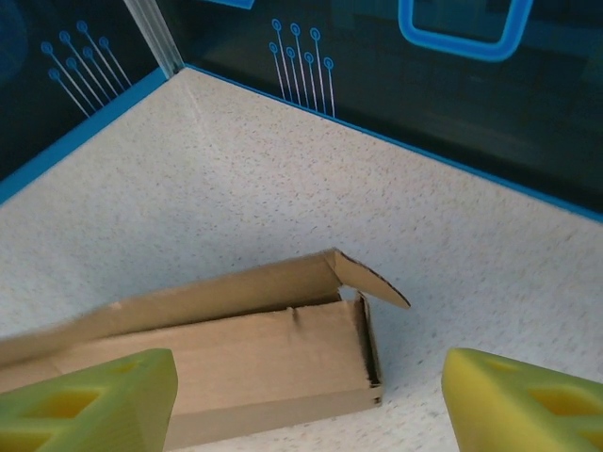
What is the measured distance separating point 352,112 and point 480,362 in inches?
21.31

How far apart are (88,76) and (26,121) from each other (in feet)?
0.45

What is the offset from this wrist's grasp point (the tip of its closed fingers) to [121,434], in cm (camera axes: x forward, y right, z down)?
(-2.4, -3.6, 0.4)

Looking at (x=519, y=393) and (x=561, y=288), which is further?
(x=561, y=288)

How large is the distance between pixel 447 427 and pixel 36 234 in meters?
0.61

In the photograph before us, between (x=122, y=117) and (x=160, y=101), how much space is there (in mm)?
79

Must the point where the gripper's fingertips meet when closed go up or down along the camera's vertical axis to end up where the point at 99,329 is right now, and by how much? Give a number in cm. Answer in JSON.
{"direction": "down", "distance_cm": 2.2}

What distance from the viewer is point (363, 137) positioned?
55.4 centimetres

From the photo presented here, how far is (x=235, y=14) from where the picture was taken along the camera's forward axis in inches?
23.11

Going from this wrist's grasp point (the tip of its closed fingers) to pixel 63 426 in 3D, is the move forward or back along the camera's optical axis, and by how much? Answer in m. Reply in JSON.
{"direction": "back", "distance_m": 0.034}

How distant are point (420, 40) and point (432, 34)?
1.7cm

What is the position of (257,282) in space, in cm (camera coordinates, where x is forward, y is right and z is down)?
(19.6, -2.4, 2.8)

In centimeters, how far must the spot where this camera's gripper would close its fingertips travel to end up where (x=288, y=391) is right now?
11.5

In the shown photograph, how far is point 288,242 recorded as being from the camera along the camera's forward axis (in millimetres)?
471

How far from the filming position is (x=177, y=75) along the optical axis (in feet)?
2.47

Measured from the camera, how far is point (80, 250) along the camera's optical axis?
52.7 centimetres

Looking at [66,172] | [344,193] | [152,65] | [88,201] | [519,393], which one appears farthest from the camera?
[152,65]

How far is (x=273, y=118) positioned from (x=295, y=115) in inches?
1.46

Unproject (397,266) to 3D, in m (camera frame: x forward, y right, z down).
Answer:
(0.425, 0.109, 0.042)

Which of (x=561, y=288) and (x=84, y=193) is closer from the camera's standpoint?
(x=561, y=288)

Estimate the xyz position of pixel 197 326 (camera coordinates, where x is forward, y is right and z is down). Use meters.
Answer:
(0.208, -0.060, 0.055)

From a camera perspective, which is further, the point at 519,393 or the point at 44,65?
the point at 44,65

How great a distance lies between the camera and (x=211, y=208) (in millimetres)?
527

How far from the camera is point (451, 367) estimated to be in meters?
0.09

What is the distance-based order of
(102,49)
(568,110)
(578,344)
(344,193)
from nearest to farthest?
(578,344) → (568,110) → (344,193) → (102,49)

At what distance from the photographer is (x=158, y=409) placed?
0.09m

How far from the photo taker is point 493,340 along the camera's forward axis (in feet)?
1.19
